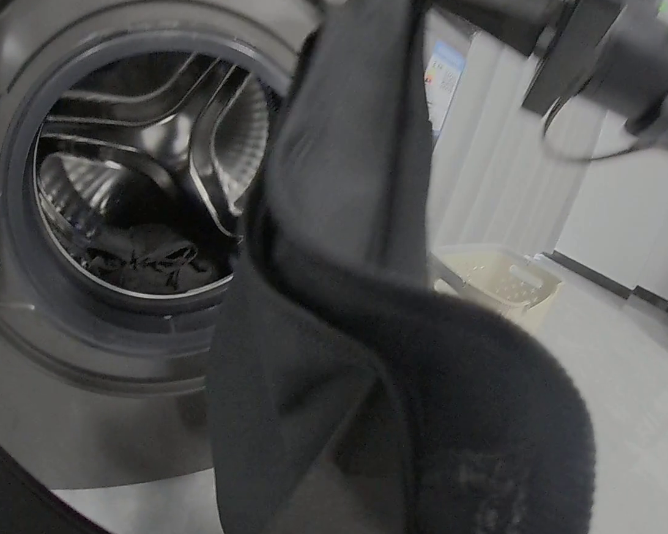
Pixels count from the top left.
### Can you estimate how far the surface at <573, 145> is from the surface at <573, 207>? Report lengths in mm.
629 millimeters

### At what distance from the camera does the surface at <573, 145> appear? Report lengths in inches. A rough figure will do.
59 inches

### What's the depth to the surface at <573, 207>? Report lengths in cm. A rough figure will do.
193 centimeters

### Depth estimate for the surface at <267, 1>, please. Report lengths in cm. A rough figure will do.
21 centimeters

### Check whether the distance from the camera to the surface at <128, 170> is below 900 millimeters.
yes

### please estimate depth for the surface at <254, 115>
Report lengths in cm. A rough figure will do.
55 centimeters

